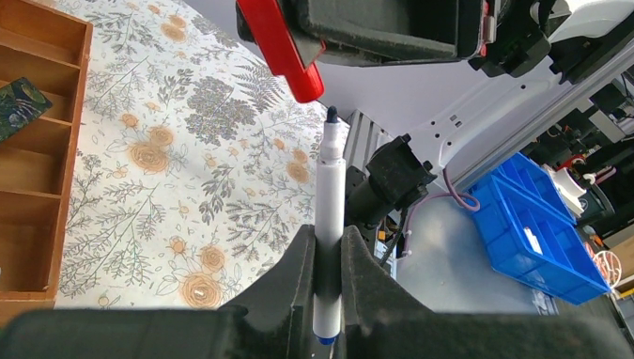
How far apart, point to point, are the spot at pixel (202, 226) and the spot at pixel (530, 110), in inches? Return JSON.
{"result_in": 25.5}
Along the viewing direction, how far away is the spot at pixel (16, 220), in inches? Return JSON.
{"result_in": 13.4}
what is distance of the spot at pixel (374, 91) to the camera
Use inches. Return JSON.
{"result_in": 33.4}
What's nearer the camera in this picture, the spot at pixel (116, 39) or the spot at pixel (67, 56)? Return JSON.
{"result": "spot at pixel (67, 56)"}
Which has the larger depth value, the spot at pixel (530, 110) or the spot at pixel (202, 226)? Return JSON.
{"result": "spot at pixel (530, 110)"}
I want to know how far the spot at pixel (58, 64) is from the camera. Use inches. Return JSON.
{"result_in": 16.6}
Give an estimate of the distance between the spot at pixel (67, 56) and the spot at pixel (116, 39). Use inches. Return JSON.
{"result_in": 3.7}
